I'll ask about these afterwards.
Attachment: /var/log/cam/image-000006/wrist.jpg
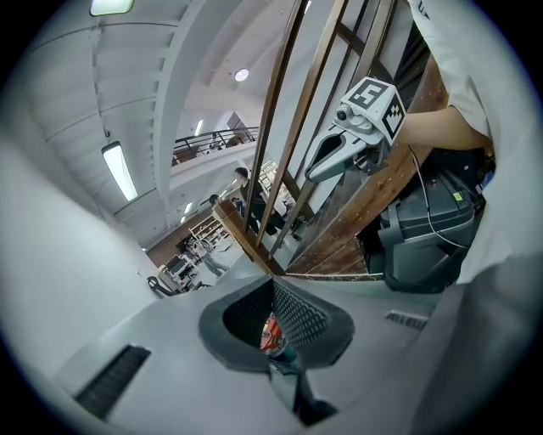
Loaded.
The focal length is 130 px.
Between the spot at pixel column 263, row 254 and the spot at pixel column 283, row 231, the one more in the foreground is the spot at pixel column 283, row 231.
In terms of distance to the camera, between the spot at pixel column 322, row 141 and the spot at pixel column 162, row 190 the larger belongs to the spot at pixel column 162, row 190.
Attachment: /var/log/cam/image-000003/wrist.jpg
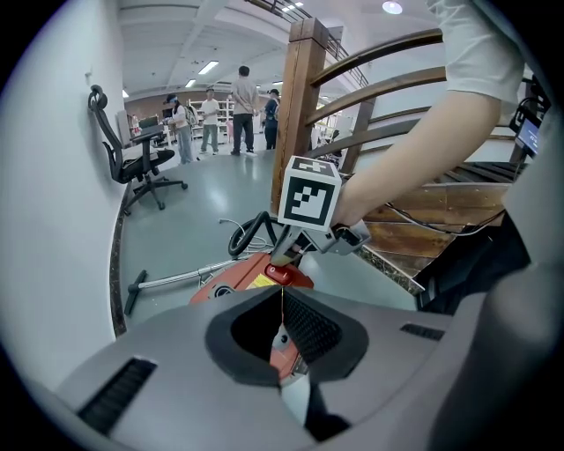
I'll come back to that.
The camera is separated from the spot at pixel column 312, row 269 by 0.7 meters.
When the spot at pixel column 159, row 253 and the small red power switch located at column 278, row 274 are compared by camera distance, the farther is the spot at pixel column 159, row 253.
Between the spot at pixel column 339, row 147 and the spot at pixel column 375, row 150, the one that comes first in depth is the spot at pixel column 339, row 147.
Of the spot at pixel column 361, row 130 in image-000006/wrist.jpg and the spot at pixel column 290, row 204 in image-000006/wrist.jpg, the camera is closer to the spot at pixel column 361, row 130 in image-000006/wrist.jpg.
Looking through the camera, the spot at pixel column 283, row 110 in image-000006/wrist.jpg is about 1.6 meters away.
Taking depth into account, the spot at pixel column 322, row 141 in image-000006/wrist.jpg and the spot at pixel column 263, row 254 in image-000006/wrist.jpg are 1.4 meters apart.
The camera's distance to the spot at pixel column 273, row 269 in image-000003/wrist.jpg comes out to 0.3 meters.
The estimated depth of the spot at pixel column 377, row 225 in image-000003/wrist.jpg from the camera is 0.7 meters.
